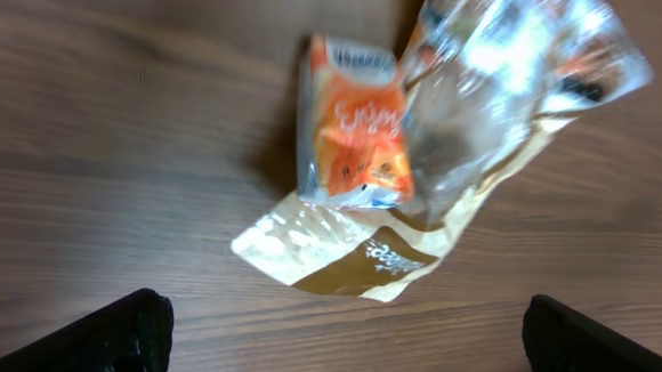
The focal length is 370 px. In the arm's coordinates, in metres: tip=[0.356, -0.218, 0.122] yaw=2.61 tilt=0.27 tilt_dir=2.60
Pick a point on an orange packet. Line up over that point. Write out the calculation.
Orange packet: at (355, 132)
Where the gripper would land: (298, 175)
Error right in the image ≈ 0.026 m
Error up in the image ≈ 0.020 m
Image right, in the arm's axes = (cos(yaw), sin(yaw)) = (cos(2.61), sin(2.61)) = (-0.862, 0.507)
Image up, in the arm's axes = (-sin(yaw), cos(yaw)) = (-0.507, -0.862)
Move = error right × image right + error up × image up = 0.026 × (-0.862, 0.507) + 0.020 × (-0.507, -0.862) = (-0.033, -0.004) m
Goal = tip + move = (0.356, -0.218) + (-0.033, -0.004) = (0.323, -0.222) m
Length of the move = √((-0.033)² + (-0.004)²) = 0.033 m
Lined up before the move (within 0.02 m)? 0.033 ≥ 0.02, so no
